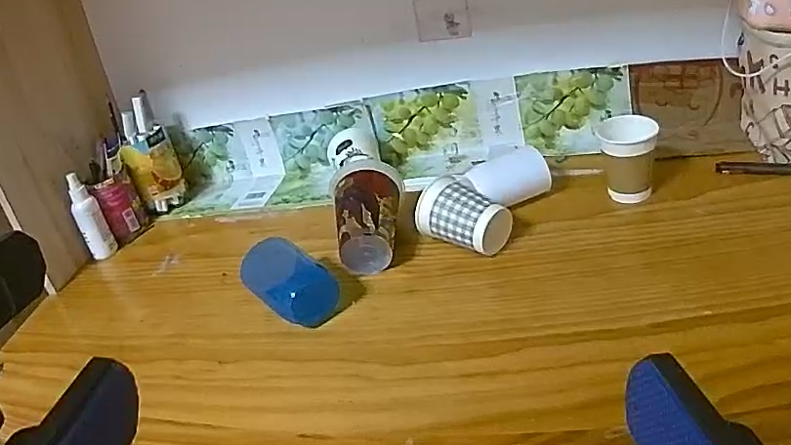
Input: From this camera angle, which side of the blue cup @ (290,283) should you search to find the grey checked cup @ (461,215): right or left?
A. right
B. left
Output: A.
Input: To wedge a folded napkin into the gap between the blue cup @ (290,283) and the white cup @ (513,176), which side of the white cup @ (513,176) should it go against, from the camera's view: right or left?
A. left
B. right
Output: A.
Input: Which way should the camera pan to bring the brown paper cup @ (627,156) to the centre of the view, right or left?
A. right
B. left
Output: A.
Input: Would a gripper nudging the brown paper cup @ (627,156) straight to the image's closest side edge push it right or left?
A. right
B. left
Output: A.
Input: If the red patterned cup @ (366,218) were slid straight toward the white cup @ (513,176), would it move right or left across the image?
A. left
B. right
Output: B.
